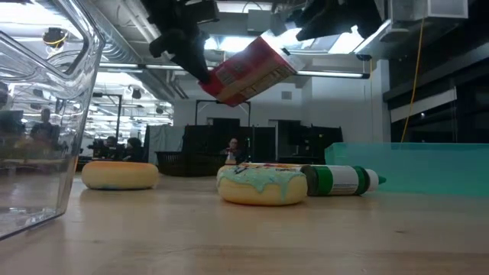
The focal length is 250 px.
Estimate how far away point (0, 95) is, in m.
0.406
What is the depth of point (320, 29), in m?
0.366
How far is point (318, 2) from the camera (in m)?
0.403
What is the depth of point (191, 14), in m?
0.414
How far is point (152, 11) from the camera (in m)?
0.418
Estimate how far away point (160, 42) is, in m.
0.370
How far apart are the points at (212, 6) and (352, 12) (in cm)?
22.5
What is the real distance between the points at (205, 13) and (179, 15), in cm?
4.3
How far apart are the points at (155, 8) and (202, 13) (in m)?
0.078
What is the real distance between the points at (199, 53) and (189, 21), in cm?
6.2
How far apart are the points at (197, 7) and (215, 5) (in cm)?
3.3
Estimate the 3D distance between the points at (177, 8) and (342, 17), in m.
0.260
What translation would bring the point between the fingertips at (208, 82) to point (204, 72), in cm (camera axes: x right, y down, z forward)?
-0.5, -1.4, -1.5
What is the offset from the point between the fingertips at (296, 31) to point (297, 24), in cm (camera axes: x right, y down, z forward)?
0.4, -1.9, 1.5
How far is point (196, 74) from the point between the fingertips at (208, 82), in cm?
2.6
